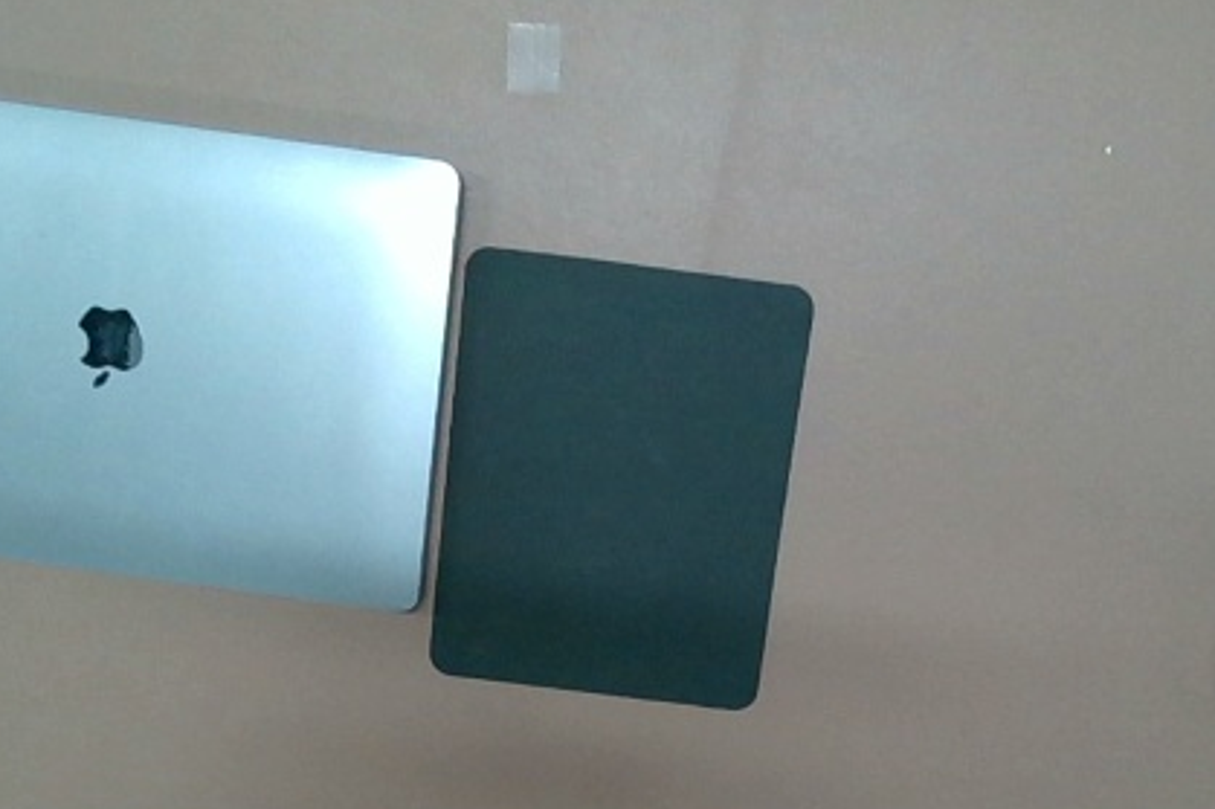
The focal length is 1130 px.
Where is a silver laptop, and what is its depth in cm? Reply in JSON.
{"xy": [100, 343], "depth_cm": 51.6}
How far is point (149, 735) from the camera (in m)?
0.564
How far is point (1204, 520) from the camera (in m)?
0.541
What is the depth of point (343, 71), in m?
0.504
